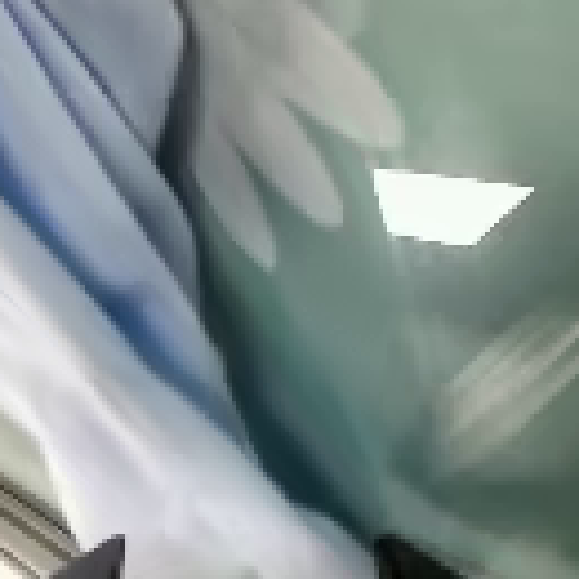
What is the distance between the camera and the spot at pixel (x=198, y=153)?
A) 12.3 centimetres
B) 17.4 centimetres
B
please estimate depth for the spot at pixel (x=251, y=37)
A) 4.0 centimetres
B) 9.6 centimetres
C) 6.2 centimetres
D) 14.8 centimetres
D
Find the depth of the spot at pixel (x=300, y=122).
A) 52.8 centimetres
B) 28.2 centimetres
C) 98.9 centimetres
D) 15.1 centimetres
D
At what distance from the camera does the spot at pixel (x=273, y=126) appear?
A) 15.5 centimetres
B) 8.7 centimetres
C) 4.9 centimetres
A
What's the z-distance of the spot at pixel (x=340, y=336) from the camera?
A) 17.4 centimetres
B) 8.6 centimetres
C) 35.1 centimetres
A
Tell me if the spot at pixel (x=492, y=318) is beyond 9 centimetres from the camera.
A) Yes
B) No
A
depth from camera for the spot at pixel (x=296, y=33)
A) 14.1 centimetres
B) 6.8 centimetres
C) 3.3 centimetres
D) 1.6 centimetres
A
